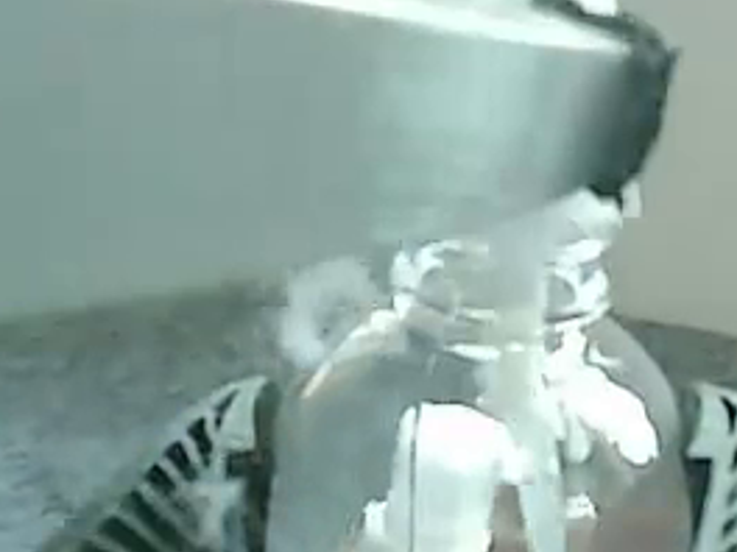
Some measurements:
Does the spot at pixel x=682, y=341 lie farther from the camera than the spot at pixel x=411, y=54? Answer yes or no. yes
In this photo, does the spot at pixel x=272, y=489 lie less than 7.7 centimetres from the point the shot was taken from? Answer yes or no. no
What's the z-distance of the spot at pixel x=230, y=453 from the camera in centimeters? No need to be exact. 11
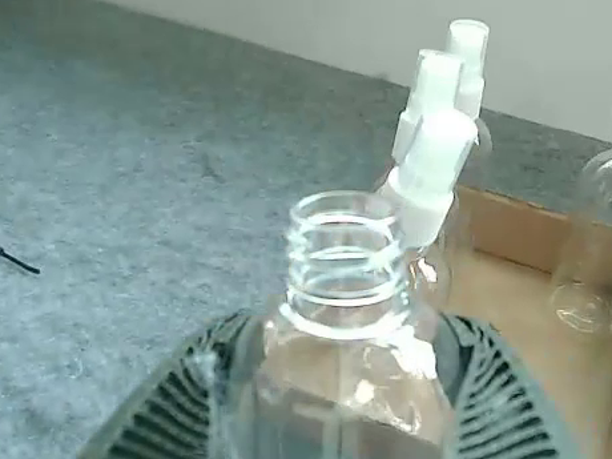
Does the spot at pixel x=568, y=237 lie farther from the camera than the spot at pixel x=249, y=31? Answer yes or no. no
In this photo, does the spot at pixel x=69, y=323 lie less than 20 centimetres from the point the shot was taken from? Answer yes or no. no
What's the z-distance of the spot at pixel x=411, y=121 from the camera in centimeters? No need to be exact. 22
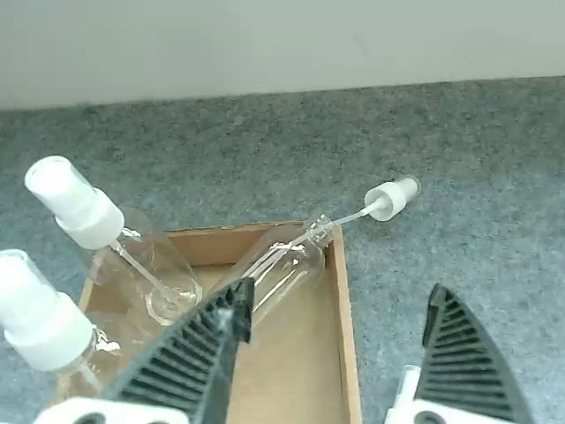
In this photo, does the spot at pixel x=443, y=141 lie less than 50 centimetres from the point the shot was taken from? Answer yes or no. yes
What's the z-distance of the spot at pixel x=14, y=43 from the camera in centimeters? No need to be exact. 34
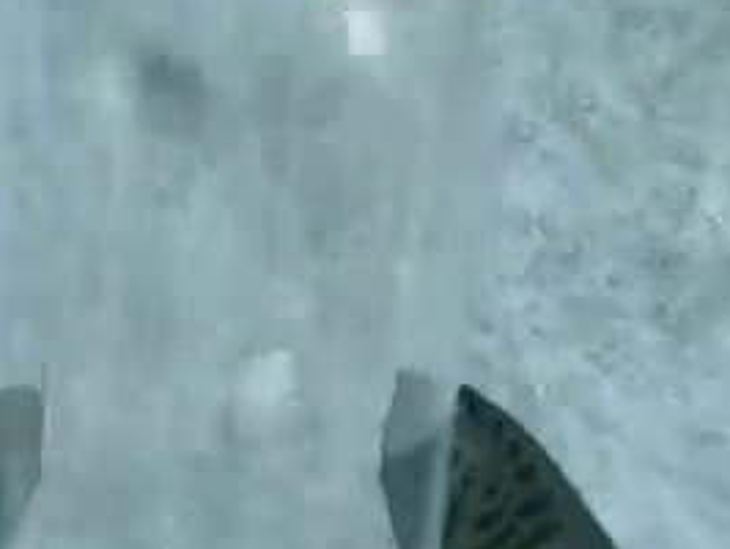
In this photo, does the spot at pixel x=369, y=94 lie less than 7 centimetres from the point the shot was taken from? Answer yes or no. no
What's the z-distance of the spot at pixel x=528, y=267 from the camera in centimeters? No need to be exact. 16
